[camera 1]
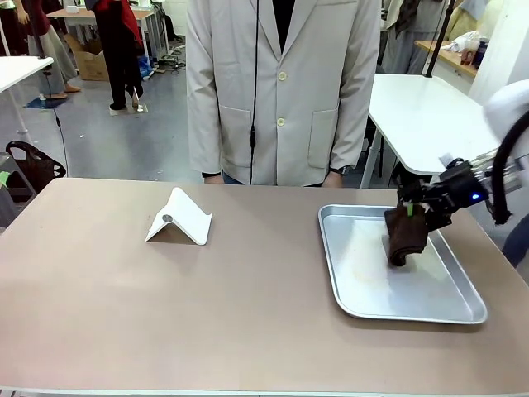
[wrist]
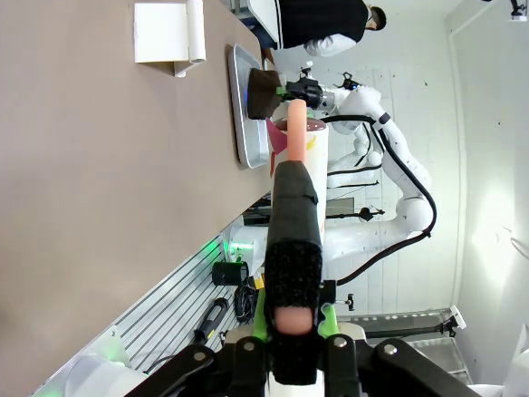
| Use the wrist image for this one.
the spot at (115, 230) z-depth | 39.0 cm |
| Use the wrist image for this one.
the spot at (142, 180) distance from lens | 45.9 cm |
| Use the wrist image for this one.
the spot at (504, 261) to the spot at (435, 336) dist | 152.5 cm |
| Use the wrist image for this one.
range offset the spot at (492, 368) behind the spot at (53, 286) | 216.6 cm |
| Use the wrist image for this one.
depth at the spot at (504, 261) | 254.8 cm |
